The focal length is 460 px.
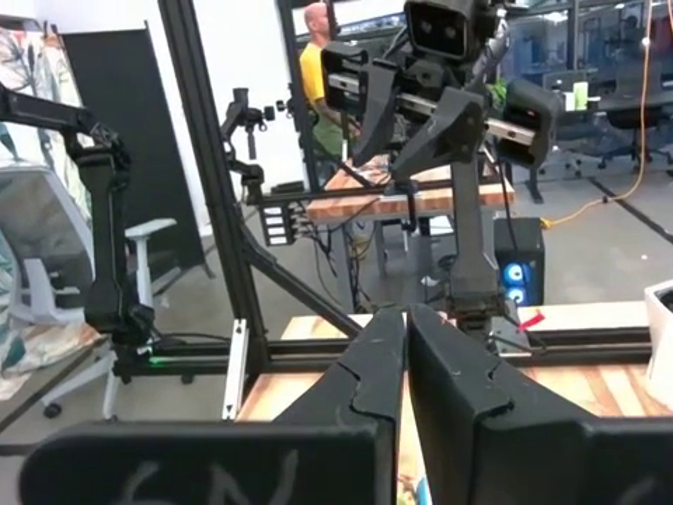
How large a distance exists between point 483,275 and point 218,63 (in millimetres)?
3009

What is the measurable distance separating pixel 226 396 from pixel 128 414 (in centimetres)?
167.1

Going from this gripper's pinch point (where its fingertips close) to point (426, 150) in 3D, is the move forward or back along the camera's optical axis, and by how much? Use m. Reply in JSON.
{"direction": "forward", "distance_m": 0.196}

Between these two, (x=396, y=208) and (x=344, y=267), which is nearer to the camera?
(x=396, y=208)

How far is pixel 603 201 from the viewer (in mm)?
3750

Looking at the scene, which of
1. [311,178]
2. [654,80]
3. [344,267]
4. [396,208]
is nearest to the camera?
[396,208]

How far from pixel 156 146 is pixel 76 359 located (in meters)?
1.429

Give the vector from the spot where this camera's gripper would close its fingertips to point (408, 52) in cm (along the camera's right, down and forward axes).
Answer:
(4.1, -18.0, 25.7)

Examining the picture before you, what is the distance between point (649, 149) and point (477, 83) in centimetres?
488.6

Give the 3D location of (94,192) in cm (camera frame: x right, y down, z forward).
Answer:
(-40.9, -10.2, 80.2)

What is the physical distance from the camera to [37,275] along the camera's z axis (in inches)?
76.28

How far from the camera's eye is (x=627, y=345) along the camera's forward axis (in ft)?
2.184

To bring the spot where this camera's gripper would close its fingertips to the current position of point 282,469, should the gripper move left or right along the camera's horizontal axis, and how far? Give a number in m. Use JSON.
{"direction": "left", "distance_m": 0.022}

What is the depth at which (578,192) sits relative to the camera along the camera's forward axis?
13.323 ft

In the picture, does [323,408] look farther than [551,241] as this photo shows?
No

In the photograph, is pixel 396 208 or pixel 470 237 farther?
pixel 396 208

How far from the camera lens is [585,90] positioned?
352.9 cm

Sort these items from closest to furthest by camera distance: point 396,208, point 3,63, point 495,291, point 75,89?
point 495,291 < point 396,208 < point 3,63 < point 75,89

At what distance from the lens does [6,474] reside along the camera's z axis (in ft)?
6.147

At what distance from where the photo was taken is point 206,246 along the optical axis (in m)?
3.806

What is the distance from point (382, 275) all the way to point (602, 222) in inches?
72.25

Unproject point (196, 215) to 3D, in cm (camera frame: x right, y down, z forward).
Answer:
(-105.2, -28.5, 355.8)

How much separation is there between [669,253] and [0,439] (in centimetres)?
367.4

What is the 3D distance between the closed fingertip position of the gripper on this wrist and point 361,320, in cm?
76.9

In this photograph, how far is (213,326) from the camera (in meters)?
2.693

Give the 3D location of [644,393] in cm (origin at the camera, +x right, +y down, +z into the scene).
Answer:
(41.8, 19.2, 58.9)

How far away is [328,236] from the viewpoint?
6.292ft
